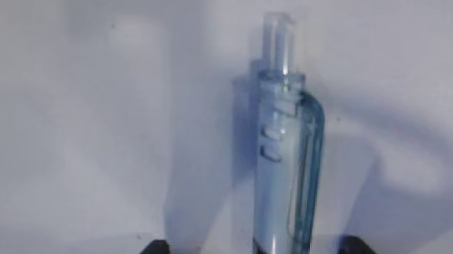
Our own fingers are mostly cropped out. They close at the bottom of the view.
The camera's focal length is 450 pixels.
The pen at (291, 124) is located 4.0 cm from the end effector's fingertips.
